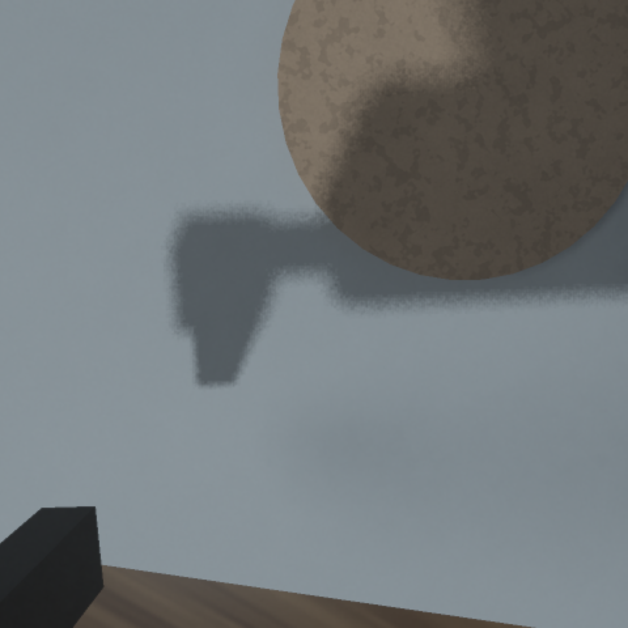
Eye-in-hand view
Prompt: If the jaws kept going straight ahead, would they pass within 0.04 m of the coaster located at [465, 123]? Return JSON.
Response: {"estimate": false}

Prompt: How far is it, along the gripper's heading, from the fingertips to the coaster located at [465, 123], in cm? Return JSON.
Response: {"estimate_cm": 6.0}

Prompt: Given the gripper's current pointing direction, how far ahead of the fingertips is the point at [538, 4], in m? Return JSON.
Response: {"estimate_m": 0.060}

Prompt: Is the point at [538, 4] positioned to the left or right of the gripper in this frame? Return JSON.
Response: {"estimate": "right"}

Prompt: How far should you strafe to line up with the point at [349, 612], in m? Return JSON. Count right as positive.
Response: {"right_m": -0.015}

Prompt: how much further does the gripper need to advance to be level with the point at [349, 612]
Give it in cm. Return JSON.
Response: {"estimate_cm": 6.7}

